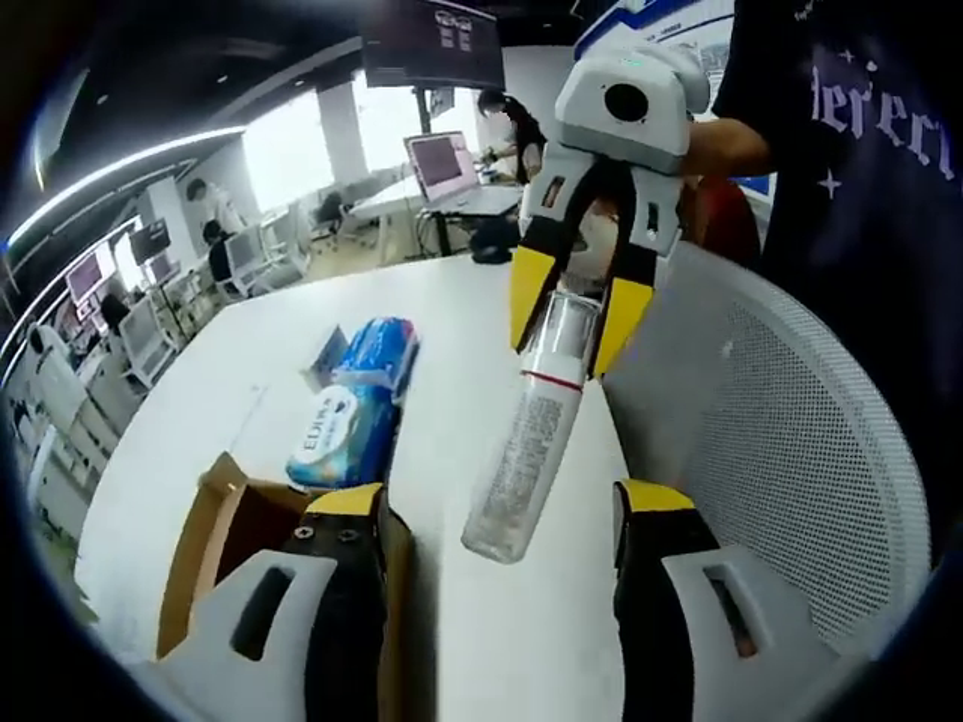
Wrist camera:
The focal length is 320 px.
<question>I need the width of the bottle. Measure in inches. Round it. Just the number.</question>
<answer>1</answer>
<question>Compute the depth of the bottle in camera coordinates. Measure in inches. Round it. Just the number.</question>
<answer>5</answer>
